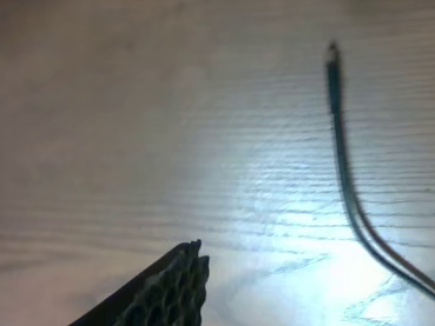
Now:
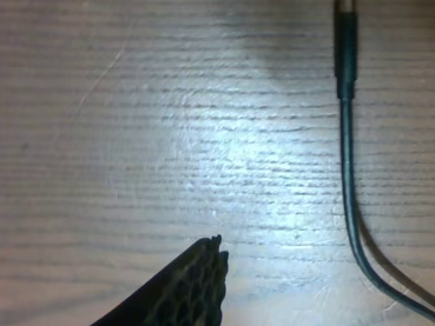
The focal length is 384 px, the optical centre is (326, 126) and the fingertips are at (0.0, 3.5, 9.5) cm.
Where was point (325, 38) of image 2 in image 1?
[324, 79]
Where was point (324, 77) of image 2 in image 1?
[325, 103]
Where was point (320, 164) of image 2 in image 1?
[326, 163]
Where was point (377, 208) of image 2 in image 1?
[369, 196]
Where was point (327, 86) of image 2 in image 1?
[327, 109]
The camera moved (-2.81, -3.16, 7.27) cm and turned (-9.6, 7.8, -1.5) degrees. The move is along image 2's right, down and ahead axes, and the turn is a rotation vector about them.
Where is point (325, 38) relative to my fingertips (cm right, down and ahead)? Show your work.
Match in image 1: (324, 79)
Lens distortion: small
Without the rotation = (324, 79) rotated by (9.6, -7.8, 1.5) degrees = (272, 10)
Disparity in x = 272 − 325 = -53 px
Pixels from centre = 272 − 326 = -54 px
Depth = (focal length × move right − pixels from centre × move ahead) ÷ disparity = (384 × (-2.81) − (-54) × 7.27) ÷ (-53) = (-1079.04 − (-392.58)) ÷ (-53) = -686.46 ÷ (-53) = 13.0 cm
Right of the camera = (x − centre x) × depth ÷ focal length = (325 − 326) × 13.0 ÷ 384 = 0.0 cm
Down from the camera = (y − centre y) × depth ÷ focal length = (38 − 126) × 13.0 ÷ 384 = -3.0 cm
From the fingertips = (right, down, depth) − fingertips = (0.0, -3.0, 13.0) − (0.0, 3.5, 9.5) = (0.0, -6.5, 3.5) cm
If I closed now, would that point be between the fingertips? no
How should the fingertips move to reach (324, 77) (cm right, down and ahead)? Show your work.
Match in image 1: (325, 103)
Lens distortion: small
Without the rotation = (325, 103) rotated by (9.6, -7.8, 1.5) degrees = (273, 36)
Disparity in x = 273 − 324 = -51 px
Pixels from centre = 273 − 326 = -53 px
Depth = (focal length × move right − pixels from centre × move ahead) ÷ disparity = (384 × (-2.81) − (-53) × 7.27) ÷ (-51) = (-1079.04 − (-385.31)) ÷ (-51) = -693.73 ÷ (-51) = 13.6 cm
Right of the camera = (x − centre x) × depth ÷ focal length = (324 − 326) × 13.6 ÷ 384 = -0.1 cm
Down from the camera = (y − centre y) × depth ÷ focal length = (77 − 126) × 13.6 ÷ 384 = -1.7 cm
From the fingertips = (right, down, depth) − fingertips = (-0.1, -1.7, 13.6) − (0.0, 3.5, 9.5) = (-0.1, -5.2, 4.1) cm
If I closed now, would that point be between the fingertips? no
